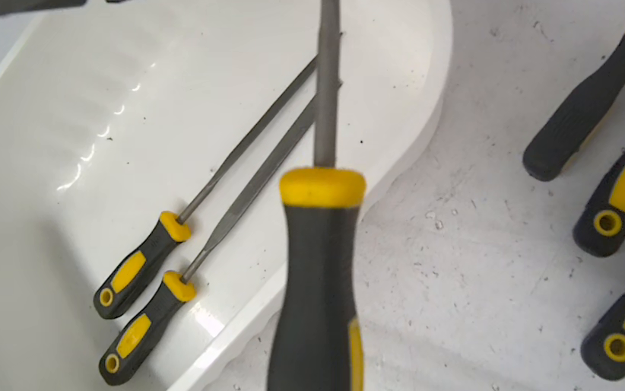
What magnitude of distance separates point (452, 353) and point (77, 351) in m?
0.19

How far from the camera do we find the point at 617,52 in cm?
18.8

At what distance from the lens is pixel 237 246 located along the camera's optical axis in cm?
25.5

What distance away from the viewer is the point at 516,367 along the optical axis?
202 millimetres

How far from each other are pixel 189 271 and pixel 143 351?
0.04 m

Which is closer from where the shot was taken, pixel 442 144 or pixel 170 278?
pixel 442 144

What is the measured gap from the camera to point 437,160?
22.2cm

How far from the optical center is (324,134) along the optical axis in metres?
0.09

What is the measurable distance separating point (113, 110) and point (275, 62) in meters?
0.10

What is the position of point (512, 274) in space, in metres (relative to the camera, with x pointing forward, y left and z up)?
(0.206, -0.080, -0.029)

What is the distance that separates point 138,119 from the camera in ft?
0.94

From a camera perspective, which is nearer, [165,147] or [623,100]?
[623,100]

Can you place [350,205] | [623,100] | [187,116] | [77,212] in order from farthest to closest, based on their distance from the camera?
[77,212]
[187,116]
[623,100]
[350,205]

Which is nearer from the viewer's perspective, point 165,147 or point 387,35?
point 387,35

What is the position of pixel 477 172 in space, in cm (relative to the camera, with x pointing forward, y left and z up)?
(21.6, -6.9, 1.0)

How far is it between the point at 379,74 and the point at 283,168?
2.44 inches

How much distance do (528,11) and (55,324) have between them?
271 mm

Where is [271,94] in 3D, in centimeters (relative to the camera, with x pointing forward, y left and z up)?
(25.6, 2.1, 4.8)

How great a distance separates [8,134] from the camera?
10.62 inches

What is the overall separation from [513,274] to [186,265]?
0.16 metres

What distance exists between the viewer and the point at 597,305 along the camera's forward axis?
0.19m

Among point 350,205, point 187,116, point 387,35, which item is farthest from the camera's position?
point 187,116

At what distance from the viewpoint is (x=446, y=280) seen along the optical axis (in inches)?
8.49
